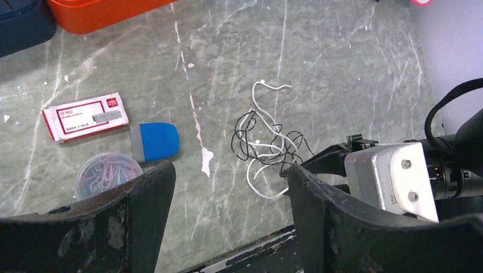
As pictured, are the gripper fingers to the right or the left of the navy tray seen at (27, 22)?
right

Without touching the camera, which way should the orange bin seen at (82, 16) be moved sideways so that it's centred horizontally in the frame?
right

